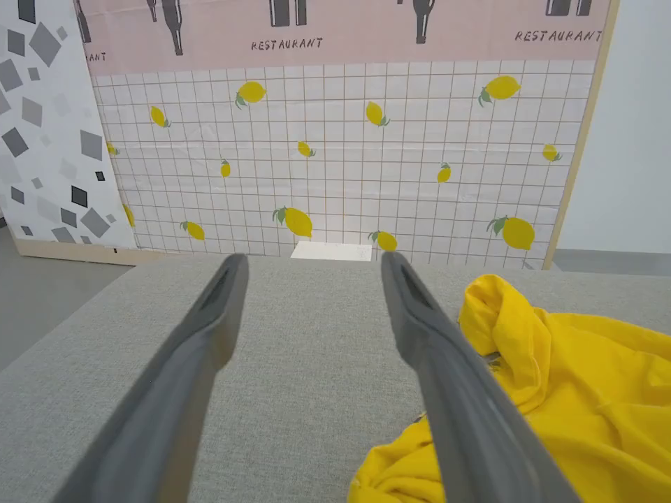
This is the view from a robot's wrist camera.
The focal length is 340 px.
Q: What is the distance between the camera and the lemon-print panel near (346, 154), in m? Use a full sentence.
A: Seen from the camera, the lemon-print panel near (346, 154) lies at a depth of 0.876m.
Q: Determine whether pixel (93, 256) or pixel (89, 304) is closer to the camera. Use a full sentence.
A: Of pixel (93, 256) and pixel (89, 304), the lower depth value goes to pixel (89, 304).
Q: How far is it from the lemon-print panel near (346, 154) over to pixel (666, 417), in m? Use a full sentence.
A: A straight line from the lemon-print panel near (346, 154) to pixel (666, 417) would be 0.777m long.
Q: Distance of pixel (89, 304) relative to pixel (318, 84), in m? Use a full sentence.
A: Pixel (89, 304) lies at a distance from pixel (318, 84) of about 0.679m.
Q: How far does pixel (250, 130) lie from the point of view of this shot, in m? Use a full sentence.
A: Looking through the camera, pixel (250, 130) is about 0.870m away.
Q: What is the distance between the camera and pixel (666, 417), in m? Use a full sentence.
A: The camera depth at pixel (666, 417) is 0.198m.
